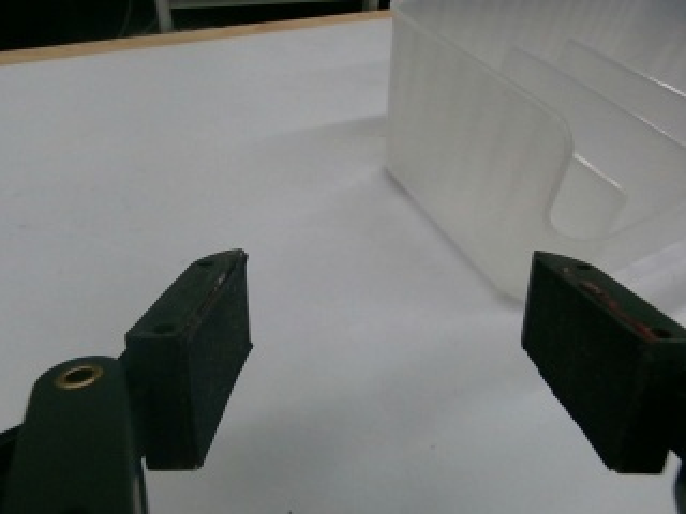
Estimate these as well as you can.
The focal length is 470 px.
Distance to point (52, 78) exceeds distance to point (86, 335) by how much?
12.8 centimetres
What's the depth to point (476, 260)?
22.7 centimetres
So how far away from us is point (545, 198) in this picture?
17.1 centimetres
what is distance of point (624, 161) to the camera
25.9 centimetres
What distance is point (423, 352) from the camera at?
19.6 centimetres
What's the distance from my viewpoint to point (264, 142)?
28.7 centimetres
